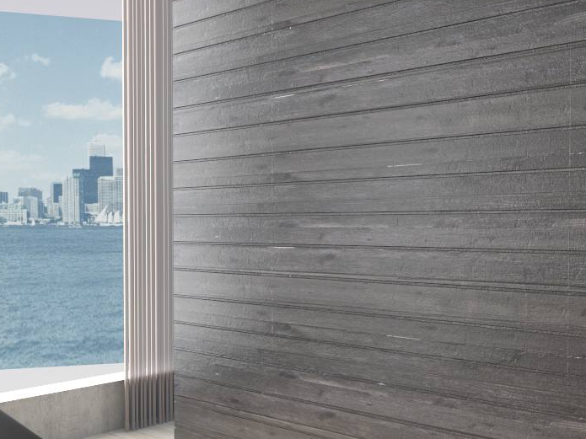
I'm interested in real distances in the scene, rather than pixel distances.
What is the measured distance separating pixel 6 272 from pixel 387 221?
3045 cm

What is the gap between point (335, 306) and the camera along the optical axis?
2894mm

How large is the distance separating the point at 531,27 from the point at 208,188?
158cm

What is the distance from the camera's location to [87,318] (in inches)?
1243

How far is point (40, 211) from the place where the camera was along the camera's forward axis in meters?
31.0

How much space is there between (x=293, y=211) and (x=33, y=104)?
30297mm

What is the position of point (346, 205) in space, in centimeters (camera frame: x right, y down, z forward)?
(20, -5, 286)

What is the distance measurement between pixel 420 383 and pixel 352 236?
0.60 metres

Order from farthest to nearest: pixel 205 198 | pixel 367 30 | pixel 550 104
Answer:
pixel 205 198 → pixel 367 30 → pixel 550 104

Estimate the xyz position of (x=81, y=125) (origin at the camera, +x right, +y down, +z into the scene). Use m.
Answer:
(-8.94, -3.98, 31.55)

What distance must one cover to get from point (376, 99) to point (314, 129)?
31 centimetres

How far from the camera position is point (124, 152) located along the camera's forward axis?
389 centimetres

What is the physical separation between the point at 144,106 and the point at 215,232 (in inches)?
40.0

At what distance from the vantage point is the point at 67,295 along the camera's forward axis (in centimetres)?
3132

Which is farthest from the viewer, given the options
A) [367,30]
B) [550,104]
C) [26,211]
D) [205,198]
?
[26,211]

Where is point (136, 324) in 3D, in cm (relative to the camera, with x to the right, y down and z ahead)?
(-83, 56, 394)

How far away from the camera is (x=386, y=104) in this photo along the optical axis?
274 cm

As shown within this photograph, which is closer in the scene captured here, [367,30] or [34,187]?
[367,30]

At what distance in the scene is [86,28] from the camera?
104 feet

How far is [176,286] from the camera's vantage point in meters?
3.52

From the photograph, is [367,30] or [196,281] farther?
[196,281]

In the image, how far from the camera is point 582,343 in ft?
7.43

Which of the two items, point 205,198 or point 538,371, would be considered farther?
point 205,198
